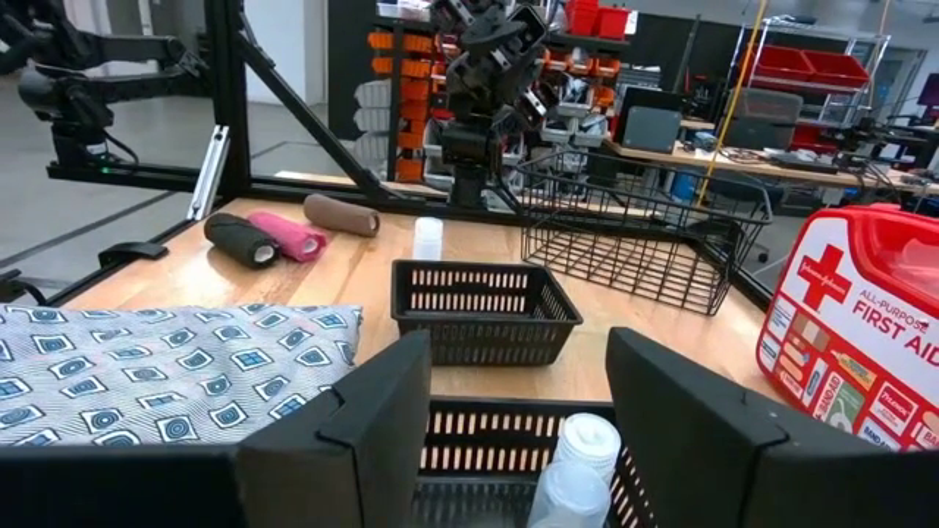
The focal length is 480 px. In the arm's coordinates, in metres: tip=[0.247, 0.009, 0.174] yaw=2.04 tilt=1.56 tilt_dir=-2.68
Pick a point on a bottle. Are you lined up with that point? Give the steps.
Bottle: at (581, 449)
Going straight down, the gripper lands: below the image
Offset right in the image ~ 0.056 m
Offset up in the image ~ 0.099 m
Image right, in the arm's axes = (cos(yaw), sin(yaw)) = (cos(2.04), sin(2.04)) = (-0.452, 0.892)
Image up, in the arm's axes = (-sin(yaw), cos(yaw)) = (-0.892, -0.452)
Move = offset right * image right + offset up * image up = 0.056 * (-0.452, 0.892) + 0.099 * (-0.892, -0.452) = (-0.114, 0.005) m
Target = tip + move = (0.247, 0.009) + (-0.114, 0.005) = (0.133, 0.014) m
Distance to move = sqrt((-0.114)**2 + 0.005**2) = 0.114 m
Lined up (within 0.02 m)? 0.114 >= 0.02, so no
